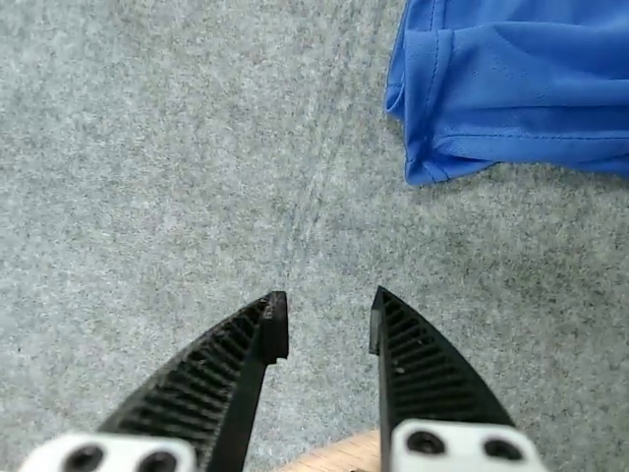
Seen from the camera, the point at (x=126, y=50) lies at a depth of 25 centimetres.
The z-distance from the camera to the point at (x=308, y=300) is 23 centimetres.
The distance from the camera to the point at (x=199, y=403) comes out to 9 centimetres.
